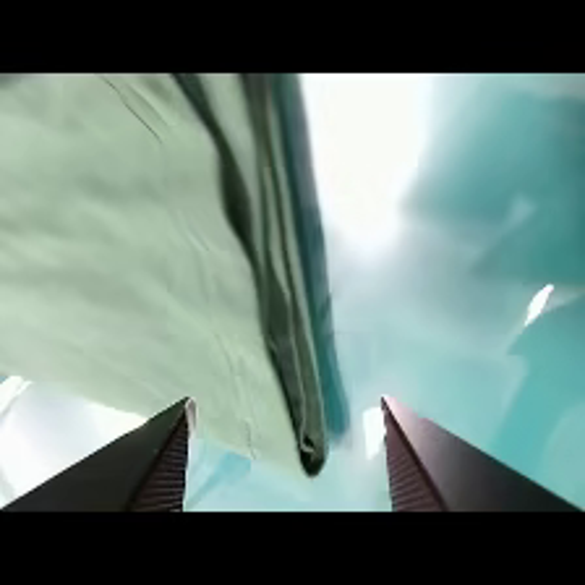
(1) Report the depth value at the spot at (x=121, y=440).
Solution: 13.7 cm.
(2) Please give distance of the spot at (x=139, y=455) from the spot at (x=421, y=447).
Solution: 6.1 cm.
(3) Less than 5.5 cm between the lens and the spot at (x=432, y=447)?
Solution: No.
